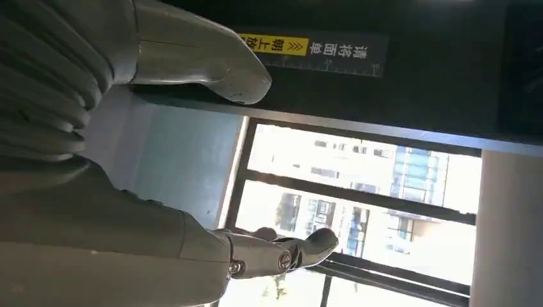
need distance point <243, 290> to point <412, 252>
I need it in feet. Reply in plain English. Estimated: 4.6 ft.
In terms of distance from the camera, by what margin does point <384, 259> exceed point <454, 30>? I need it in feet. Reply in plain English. 6.4 ft more distance.
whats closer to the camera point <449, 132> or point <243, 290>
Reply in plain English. point <449, 132>
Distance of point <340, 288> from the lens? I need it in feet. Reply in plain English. Somewhere near 7.1 ft.
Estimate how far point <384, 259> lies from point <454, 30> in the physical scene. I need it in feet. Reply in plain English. They're about 7.5 ft apart.
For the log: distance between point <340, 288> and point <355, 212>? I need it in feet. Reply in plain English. My estimate is 2.0 ft.
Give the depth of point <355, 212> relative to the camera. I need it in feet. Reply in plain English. The depth is 7.7 ft.
